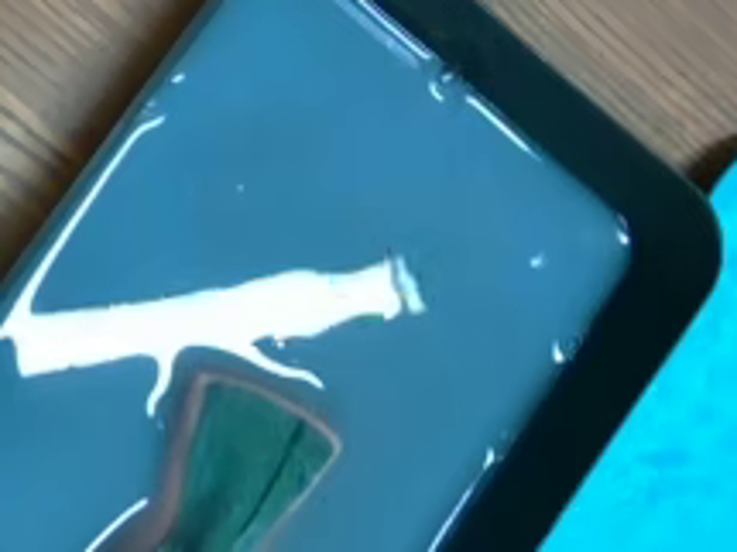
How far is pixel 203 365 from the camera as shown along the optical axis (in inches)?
14.16

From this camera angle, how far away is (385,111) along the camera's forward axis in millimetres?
381

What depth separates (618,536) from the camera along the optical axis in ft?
1.39

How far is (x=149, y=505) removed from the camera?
0.35m

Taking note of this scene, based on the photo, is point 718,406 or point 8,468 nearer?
point 8,468

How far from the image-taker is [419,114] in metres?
0.39

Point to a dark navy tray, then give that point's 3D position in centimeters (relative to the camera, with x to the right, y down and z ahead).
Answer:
[389,80], at (0.5, -6.5, 38.1)

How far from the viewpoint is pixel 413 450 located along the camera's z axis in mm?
389

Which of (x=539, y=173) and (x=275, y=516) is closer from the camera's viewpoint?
(x=275, y=516)

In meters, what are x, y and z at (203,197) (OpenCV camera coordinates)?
(-0.054, -0.025, 0.358)

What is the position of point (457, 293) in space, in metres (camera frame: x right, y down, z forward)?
(0.028, 0.006, 0.394)

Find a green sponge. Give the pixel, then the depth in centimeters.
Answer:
(210, 533), 34.2 centimeters

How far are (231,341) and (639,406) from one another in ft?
0.50

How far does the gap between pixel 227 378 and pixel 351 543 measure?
7.1 cm

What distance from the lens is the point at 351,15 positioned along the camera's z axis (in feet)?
1.23

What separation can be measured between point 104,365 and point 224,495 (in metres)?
0.06

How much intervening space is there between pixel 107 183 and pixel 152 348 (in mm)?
55

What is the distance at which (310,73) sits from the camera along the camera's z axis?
37.0cm

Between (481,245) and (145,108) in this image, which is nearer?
(145,108)
